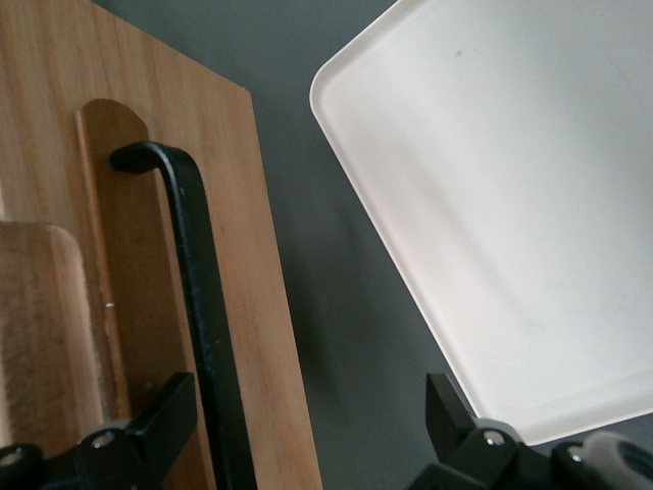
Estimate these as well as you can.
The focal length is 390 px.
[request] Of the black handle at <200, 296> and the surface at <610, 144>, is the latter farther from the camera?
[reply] yes
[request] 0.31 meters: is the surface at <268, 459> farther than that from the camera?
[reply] no
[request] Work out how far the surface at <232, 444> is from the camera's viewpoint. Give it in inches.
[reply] 4.8 inches
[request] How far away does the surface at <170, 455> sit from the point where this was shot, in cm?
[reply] 12.1 centimeters
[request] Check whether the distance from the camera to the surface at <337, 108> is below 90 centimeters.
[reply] yes
